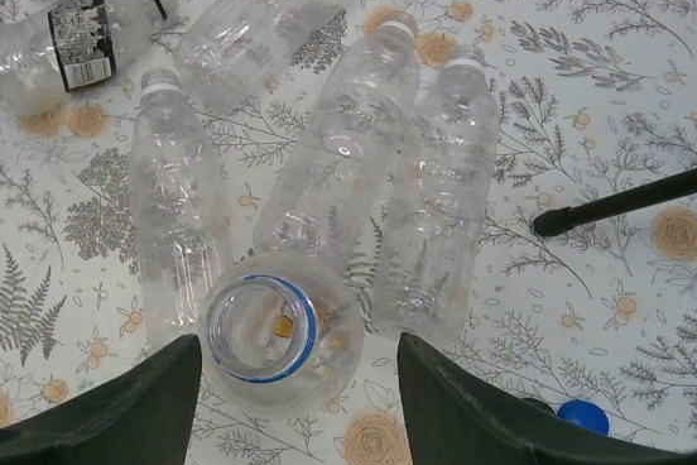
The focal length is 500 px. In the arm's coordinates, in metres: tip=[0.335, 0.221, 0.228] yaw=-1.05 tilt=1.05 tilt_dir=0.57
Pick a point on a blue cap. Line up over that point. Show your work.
Blue cap: pixel (585, 415)
Going straight down, the gripper lands at: (325, 361)
Offset right in the picture ~ 0.172 m
Offset up in the picture ~ -0.035 m
Picture right, in the arm's axes = (cos(yaw), sin(yaw)) = (cos(-1.05), sin(-1.05)) = (0.498, -0.867)
Picture up, in the arm's axes = (-sin(yaw), cos(yaw)) = (0.867, 0.498)
Move = offset right * picture right + offset up * picture up = 0.172 * (0.498, -0.867) + (-0.035) * (0.867, 0.498) = (0.055, -0.167) m
New position = tip + move = (0.335, 0.221) + (0.055, -0.167) = (0.390, 0.054) m
Length of the move = sqrt(0.055**2 + (-0.167)**2) = 0.176 m
Lined up to begin with (within 0.02 m)? 0.176 >= 0.02, so no
